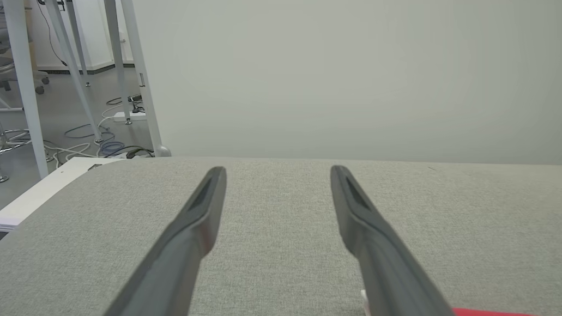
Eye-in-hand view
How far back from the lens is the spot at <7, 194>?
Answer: About 94.0cm.
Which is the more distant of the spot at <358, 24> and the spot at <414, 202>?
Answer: It's the spot at <358, 24>.
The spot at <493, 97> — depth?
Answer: 64.1cm, roughly.
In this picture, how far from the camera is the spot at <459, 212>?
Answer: It's roughly 36.3cm from the lens.
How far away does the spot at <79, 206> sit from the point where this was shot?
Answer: Estimated at 36.3cm.
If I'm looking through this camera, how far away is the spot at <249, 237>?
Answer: I'd say 31.2cm.
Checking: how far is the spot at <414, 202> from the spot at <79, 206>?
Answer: approx 47.7cm
